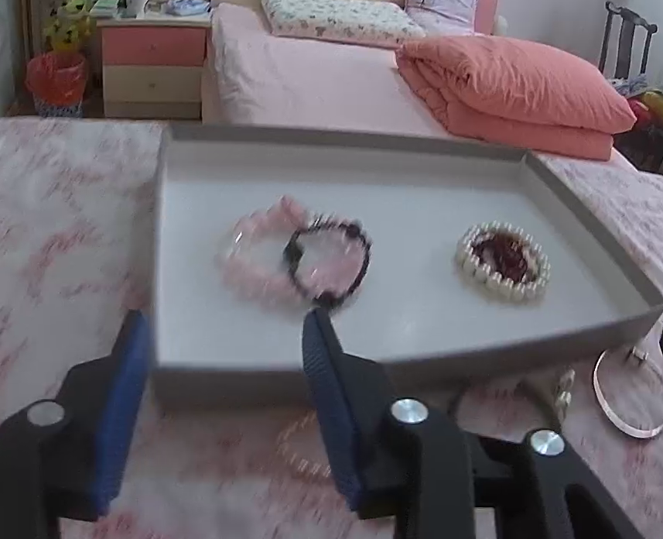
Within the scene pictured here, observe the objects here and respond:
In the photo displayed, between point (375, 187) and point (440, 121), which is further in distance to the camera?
point (440, 121)

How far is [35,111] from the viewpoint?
168.1 cm

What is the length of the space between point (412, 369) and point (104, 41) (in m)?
1.91

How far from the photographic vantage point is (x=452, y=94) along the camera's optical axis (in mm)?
1269

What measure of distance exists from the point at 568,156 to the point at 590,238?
1.19 meters

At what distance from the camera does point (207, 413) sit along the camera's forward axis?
0.640 ft

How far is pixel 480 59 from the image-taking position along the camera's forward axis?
120.2 cm

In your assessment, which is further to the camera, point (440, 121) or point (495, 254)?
point (440, 121)

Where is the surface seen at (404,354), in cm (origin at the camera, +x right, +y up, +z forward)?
(3.9, -4.5, 24.6)

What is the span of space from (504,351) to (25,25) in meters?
2.32

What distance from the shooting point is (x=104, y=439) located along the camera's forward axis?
0.07m

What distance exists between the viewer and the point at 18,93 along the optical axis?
168.5 centimetres

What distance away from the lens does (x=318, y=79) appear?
4.519 ft

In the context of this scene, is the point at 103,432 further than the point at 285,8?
No

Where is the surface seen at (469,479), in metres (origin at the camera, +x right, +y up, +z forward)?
(0.022, -0.032, 0.066)

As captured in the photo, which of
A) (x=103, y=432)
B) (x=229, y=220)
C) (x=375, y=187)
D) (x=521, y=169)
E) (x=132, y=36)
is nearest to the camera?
(x=103, y=432)

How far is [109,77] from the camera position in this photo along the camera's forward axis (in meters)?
1.69

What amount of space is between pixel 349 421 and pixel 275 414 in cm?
13.3

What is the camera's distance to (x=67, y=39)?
162.2cm

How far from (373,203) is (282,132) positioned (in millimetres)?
85

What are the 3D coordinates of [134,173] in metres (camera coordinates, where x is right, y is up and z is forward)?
(-0.139, 0.067, 0.313)

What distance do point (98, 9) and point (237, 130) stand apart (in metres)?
1.71

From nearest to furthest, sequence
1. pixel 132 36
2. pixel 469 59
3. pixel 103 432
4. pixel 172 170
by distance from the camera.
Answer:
pixel 103 432 < pixel 172 170 < pixel 469 59 < pixel 132 36
